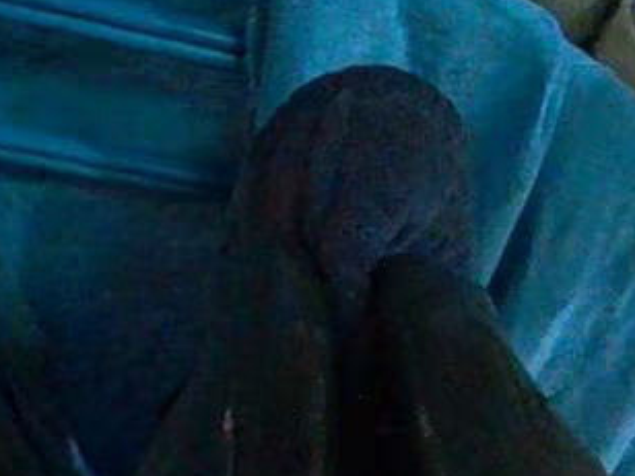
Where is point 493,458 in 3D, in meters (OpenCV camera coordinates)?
(0.013, 0.016, 0.061)

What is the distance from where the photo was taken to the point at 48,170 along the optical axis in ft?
0.486

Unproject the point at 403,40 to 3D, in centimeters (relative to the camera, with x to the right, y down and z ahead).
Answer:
(1.4, -3.2, 13.7)

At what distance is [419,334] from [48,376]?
4.11 inches

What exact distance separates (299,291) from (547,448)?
0.024 meters

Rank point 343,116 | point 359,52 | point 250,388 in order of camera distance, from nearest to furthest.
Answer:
point 250,388, point 343,116, point 359,52

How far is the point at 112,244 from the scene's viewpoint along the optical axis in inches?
5.94

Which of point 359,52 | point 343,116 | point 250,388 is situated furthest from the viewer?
point 359,52

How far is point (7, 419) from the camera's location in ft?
0.508

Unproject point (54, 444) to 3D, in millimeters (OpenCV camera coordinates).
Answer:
(-50, 39, 156)

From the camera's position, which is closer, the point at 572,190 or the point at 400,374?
the point at 400,374

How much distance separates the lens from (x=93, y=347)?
15.5 centimetres

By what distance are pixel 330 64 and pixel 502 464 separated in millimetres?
83

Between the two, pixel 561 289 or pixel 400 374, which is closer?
pixel 400 374

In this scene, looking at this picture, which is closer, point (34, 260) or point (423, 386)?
point (423, 386)

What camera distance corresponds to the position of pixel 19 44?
145 millimetres

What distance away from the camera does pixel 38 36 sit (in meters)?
0.145

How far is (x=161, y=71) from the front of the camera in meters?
0.147

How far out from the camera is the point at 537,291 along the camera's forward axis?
0.136 metres

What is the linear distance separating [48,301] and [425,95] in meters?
0.088

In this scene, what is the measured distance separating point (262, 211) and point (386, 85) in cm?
2.2

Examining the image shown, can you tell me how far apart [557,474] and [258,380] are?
0.075 feet

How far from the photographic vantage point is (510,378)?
68mm
